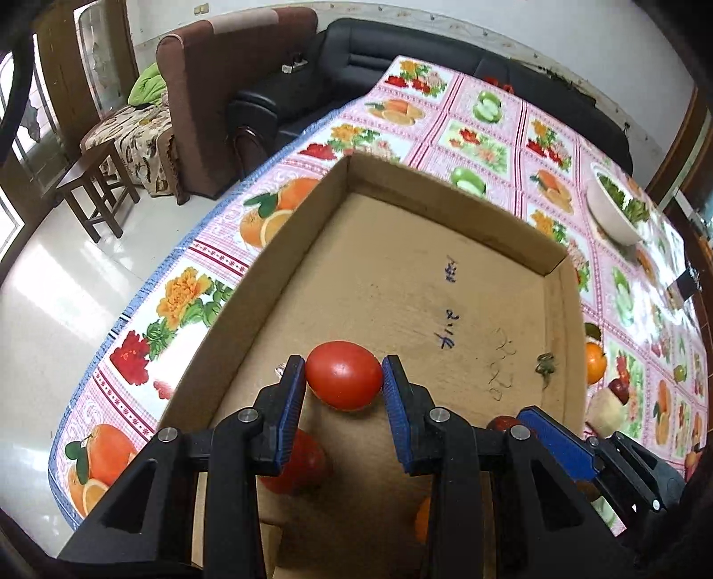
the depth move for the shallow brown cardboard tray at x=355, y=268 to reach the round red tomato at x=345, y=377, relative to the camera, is closer
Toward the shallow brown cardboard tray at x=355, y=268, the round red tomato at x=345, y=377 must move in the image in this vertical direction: up.
